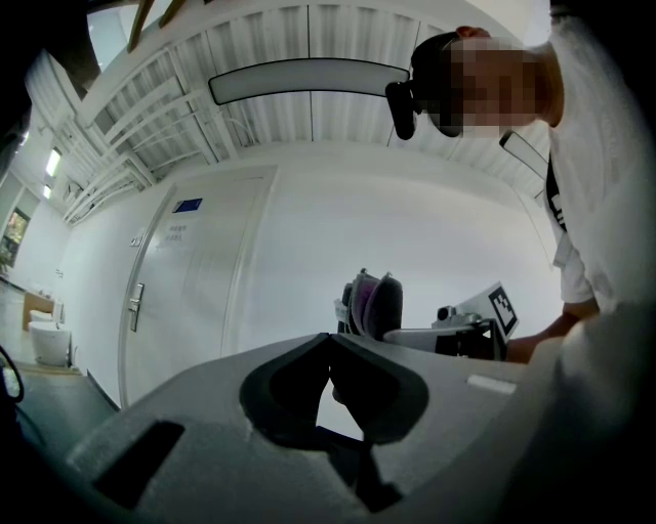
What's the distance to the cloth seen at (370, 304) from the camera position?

Its depth is about 13.5 cm.

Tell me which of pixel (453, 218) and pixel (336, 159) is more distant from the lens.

Pixel (336, 159) is deeper.

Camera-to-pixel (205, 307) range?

The camera is 66.0 cm from pixel (205, 307).

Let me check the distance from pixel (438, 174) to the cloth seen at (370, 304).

Around 162.8 cm, point to point.

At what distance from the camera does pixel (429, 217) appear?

The camera is 92.5 cm from pixel (429, 217).

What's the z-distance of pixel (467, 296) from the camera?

The camera is 71.6 cm from pixel (467, 296).

